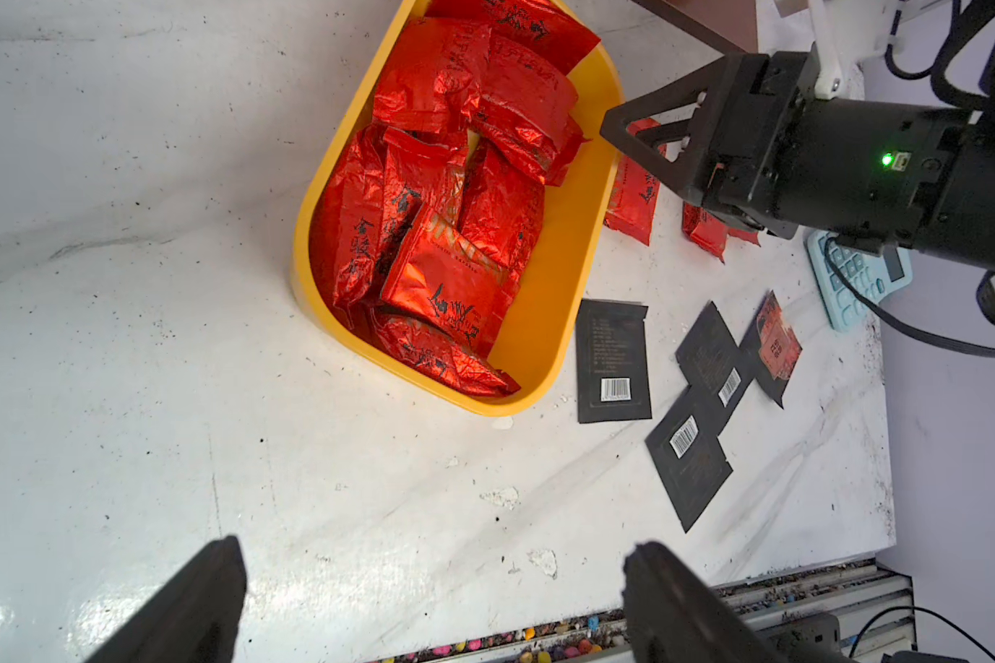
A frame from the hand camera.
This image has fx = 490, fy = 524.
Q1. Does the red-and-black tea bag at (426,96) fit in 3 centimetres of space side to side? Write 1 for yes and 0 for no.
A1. 0

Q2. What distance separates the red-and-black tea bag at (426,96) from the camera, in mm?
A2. About 267 millimetres

